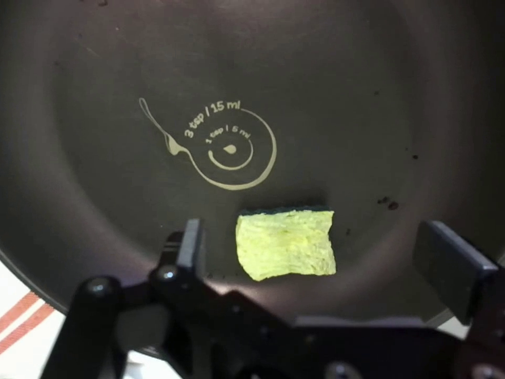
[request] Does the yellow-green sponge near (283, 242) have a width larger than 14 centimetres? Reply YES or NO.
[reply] NO.
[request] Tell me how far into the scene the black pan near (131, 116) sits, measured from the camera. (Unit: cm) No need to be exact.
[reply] 24 centimetres.
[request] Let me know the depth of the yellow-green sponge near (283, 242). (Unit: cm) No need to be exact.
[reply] 25 centimetres.
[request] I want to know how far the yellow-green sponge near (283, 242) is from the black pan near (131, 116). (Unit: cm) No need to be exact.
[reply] 13 centimetres.
